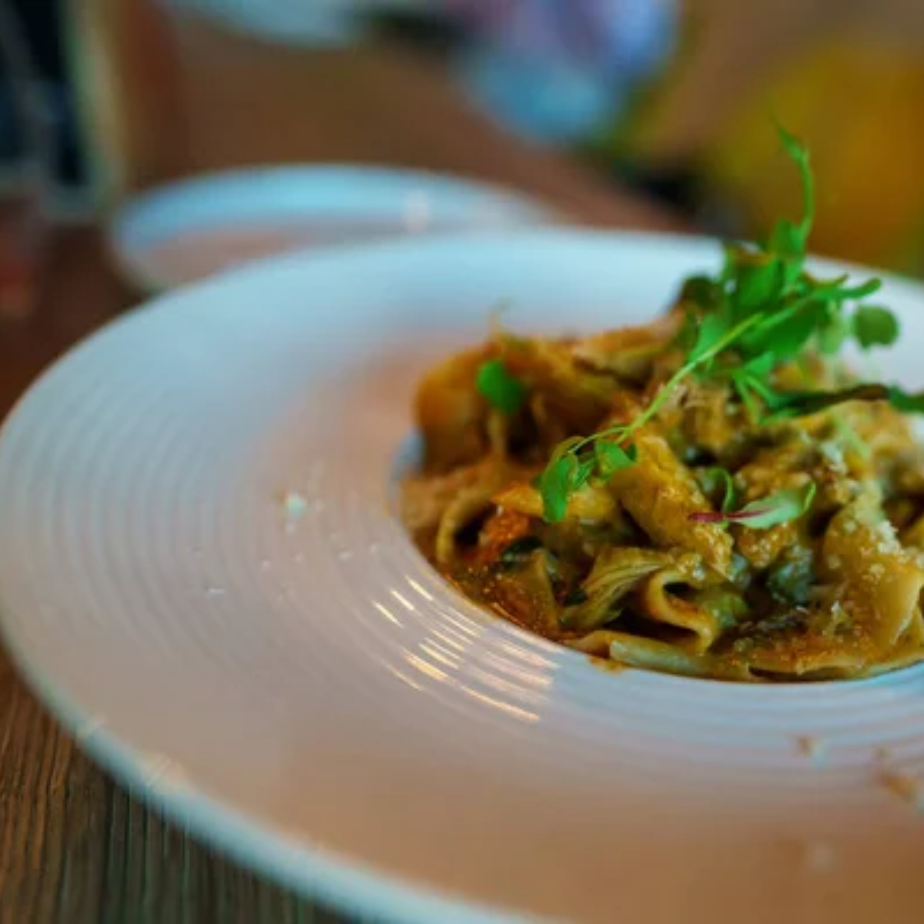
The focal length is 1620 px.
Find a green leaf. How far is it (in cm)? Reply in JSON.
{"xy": [765, 509], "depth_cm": 33.2}
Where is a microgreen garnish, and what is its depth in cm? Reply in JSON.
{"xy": [744, 349], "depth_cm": 35.1}
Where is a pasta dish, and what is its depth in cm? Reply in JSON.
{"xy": [708, 486], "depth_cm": 34.1}
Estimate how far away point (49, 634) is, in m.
0.261
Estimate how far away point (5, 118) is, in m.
0.424
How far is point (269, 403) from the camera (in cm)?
34.8
